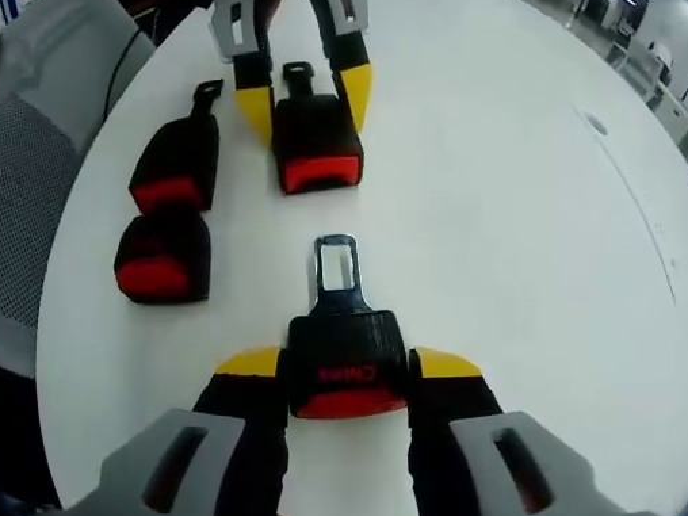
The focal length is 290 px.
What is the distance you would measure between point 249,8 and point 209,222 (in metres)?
0.134

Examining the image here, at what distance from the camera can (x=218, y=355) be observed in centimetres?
13.0

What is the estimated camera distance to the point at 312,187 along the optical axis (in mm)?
167

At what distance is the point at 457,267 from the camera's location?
0.160 m

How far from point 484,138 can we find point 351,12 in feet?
0.496

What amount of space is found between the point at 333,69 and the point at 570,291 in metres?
0.223

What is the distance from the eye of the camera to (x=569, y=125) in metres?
0.242

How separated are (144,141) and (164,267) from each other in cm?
15.2

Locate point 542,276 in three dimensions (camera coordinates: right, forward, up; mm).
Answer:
(135, 162, -16)

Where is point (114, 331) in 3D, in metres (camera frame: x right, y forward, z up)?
(-0.134, 0.126, -0.047)

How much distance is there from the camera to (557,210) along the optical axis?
0.620ft

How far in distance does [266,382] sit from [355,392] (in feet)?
0.131

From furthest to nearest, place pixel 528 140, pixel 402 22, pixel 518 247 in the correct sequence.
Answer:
pixel 402 22, pixel 528 140, pixel 518 247

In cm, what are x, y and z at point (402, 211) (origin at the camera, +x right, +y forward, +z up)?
(3.7, 17.4, 2.8)

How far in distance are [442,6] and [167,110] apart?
1.588 ft

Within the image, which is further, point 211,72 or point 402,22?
point 402,22

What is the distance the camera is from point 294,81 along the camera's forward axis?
0.206m

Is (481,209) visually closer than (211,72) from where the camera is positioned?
Yes

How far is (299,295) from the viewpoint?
0.147 m

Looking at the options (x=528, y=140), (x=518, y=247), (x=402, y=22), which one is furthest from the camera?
(x=402, y=22)

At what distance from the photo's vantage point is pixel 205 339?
0.133 meters

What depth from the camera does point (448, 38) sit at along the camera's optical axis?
28.0 cm

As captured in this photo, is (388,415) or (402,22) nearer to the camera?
(388,415)
